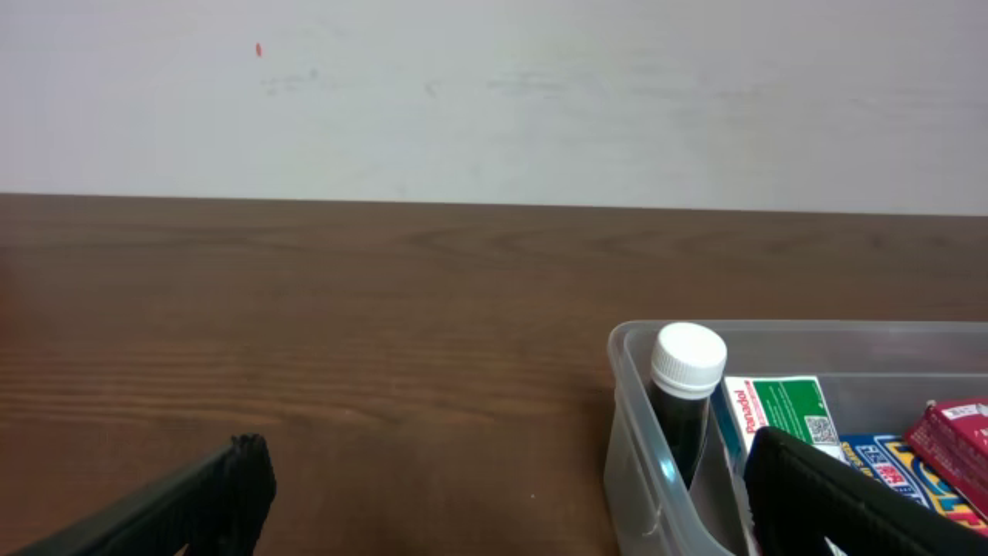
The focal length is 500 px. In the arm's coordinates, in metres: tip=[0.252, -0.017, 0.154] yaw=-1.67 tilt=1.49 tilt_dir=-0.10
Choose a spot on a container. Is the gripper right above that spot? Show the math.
Container: pixel (886, 365)
Where the gripper would land: below the image
Gap right in the image ~ 0.220 m
Gap up in the image ~ 0.145 m
Image right, in the arm's axes = (cos(yaw), sin(yaw)) = (cos(-1.67), sin(-1.67)) = (-0.099, -0.995)
Image up, in the arm's axes = (-sin(yaw), cos(yaw)) = (0.995, -0.099)
Move = gap right * image right + gap up * image up = 0.220 * (-0.099, -0.995) + 0.145 * (0.995, -0.099) = (0.122, -0.233) m
New position = tip + move = (0.252, -0.017) + (0.122, -0.233) = (0.374, -0.250) m
Distance to move = sqrt(0.122**2 + (-0.233)**2) = 0.263 m
Lined up (within 0.02 m)? 0.263 >= 0.02, so no
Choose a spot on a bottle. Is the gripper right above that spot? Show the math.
Bottle: pixel (690, 349)
Where the gripper would land: below the image
Gap right in the image ~ 0.085 m
Gap up in the image ~ 0.101 m
Image right, in the arm's axes = (cos(yaw), sin(yaw)) = (cos(-1.67), sin(-1.67)) = (-0.099, -0.995)
Image up, in the arm's axes = (-sin(yaw), cos(yaw)) = (0.995, -0.099)
Move = gap right * image right + gap up * image up = 0.085 * (-0.099, -0.995) + 0.101 * (0.995, -0.099) = (0.092, -0.095) m
New position = tip + move = (0.252, -0.017) + (0.092, -0.095) = (0.344, -0.112) m
Distance to move = sqrt(0.092**2 + (-0.095)**2) = 0.132 m
Lined up (within 0.02 m)? 0.132 >= 0.02, so no
